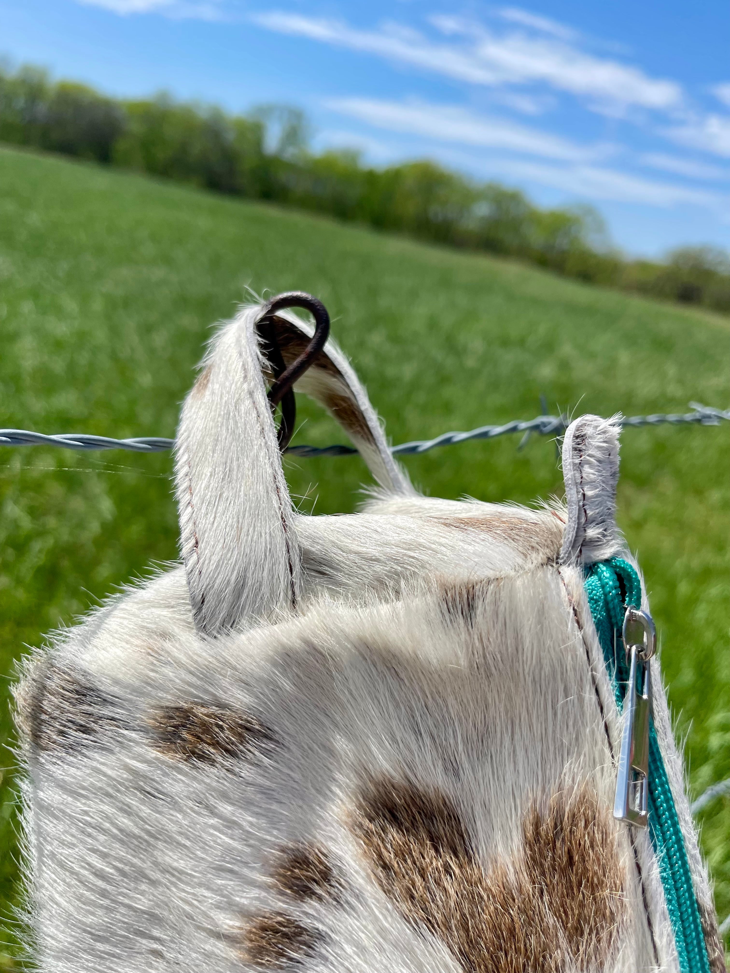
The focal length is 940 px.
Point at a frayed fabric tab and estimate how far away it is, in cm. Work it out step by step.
Position in the image: (591, 489)
Opposite edges: (589, 563), (593, 415)
Size in the image = √((593 − 589)² + (563 − 415)²) = 148 px
Real size ≈ 3.0 cm
Distance from the camera = focal length × real size / size in the image = 940 × 3.0 / 148 = 19.1 cm
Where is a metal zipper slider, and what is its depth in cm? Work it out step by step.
Position in the image: (636, 723)
Opposite edges: (631, 822), (641, 612)
Size in the image = √((641 − 631)² + (822 − 612)²) = 210 px
Real size ≈ 3.9 cm
Distance from the camera = focal length × real size / size in the image = 940 × 3.9 / 210 = 17.5 cm
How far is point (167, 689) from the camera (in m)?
0.180
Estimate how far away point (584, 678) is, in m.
0.180
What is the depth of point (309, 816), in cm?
17.1
